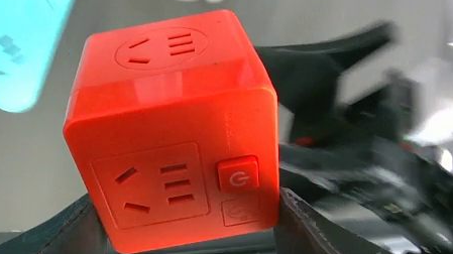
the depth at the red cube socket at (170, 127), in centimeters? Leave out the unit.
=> 10.6
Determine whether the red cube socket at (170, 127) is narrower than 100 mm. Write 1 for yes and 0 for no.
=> 1
